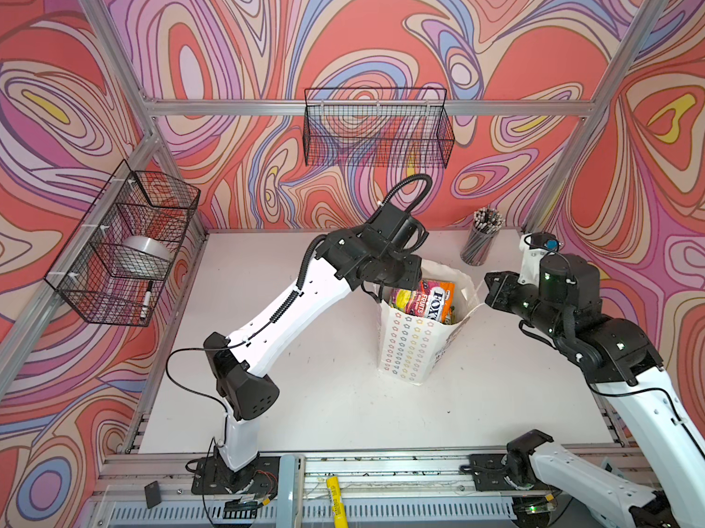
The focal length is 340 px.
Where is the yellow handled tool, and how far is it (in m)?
(332, 482), 0.722 m
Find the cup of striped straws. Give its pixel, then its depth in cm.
(488, 221), 101.5 cm
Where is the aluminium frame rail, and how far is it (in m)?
(311, 107), 0.902 m
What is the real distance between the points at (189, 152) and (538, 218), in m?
1.181
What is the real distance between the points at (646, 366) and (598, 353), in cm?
5.5
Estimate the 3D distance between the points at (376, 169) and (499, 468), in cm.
86.8
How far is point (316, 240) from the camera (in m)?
0.513
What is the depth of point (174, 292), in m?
1.089
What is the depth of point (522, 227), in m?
1.280
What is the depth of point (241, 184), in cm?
112.8
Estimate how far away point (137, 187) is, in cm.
84.1
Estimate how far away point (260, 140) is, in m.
1.017
